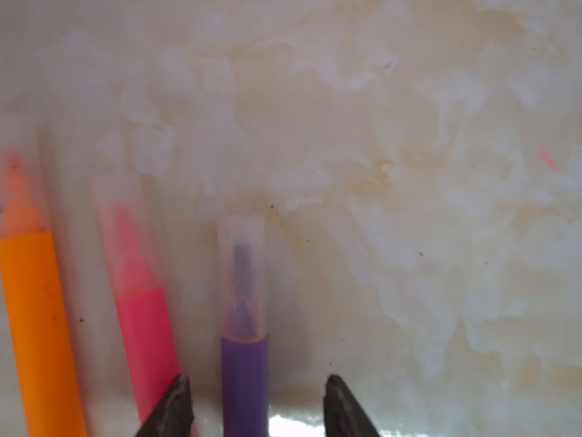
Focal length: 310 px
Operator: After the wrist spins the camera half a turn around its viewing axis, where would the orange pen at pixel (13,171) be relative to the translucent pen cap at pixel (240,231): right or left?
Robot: right
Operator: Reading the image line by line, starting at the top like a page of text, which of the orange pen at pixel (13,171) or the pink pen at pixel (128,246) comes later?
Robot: the pink pen
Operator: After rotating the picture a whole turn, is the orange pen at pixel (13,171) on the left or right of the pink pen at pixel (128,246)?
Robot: left
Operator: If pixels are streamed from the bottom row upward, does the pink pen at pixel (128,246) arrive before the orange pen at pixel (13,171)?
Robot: yes
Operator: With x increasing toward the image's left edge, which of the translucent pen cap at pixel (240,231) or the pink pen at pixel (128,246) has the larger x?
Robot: the pink pen
